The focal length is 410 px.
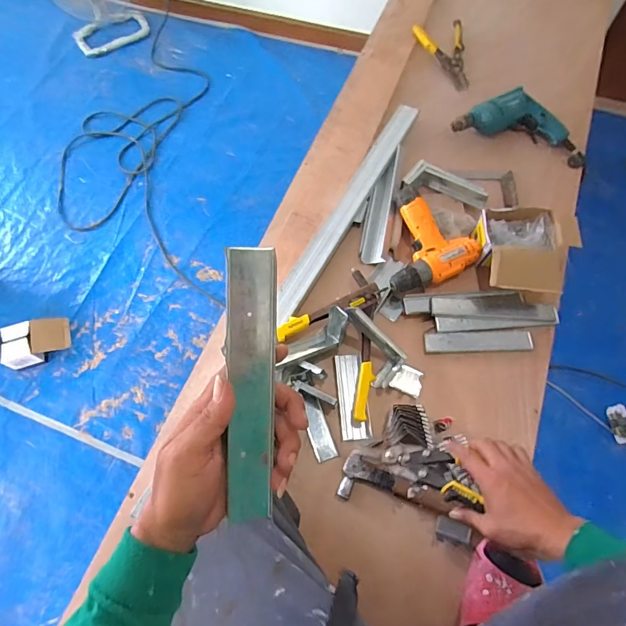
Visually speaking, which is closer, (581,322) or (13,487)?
(13,487)

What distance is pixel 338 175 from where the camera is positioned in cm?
91.0

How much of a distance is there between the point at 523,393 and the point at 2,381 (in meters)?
1.715

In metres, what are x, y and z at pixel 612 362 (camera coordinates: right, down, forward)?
(1.070, 0.177, 1.471)

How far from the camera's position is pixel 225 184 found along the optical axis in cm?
184.6

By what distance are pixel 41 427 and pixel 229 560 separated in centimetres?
130.0

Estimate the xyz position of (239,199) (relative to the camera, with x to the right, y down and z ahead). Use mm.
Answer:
(-321, -492, 1791)

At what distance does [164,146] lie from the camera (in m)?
1.942

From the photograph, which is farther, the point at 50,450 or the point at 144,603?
the point at 50,450

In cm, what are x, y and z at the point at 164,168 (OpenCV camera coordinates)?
(-67.6, -66.0, 188.3)

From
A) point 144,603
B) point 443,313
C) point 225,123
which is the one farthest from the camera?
point 225,123

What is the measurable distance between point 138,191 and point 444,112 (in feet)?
4.490

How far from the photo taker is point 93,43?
219.2 centimetres

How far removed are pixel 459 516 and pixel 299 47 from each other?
2392 millimetres

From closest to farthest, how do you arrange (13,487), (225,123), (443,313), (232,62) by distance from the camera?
1. (443,313)
2. (13,487)
3. (225,123)
4. (232,62)

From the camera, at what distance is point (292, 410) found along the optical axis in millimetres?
330

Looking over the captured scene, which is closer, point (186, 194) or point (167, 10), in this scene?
point (186, 194)

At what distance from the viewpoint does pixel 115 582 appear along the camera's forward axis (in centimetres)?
29.1

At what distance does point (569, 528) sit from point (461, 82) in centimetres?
101.9

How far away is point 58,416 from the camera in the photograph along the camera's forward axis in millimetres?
1442

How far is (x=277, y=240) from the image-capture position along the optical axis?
86.1cm

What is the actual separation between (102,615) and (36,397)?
4.866ft

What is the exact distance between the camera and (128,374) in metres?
1.504
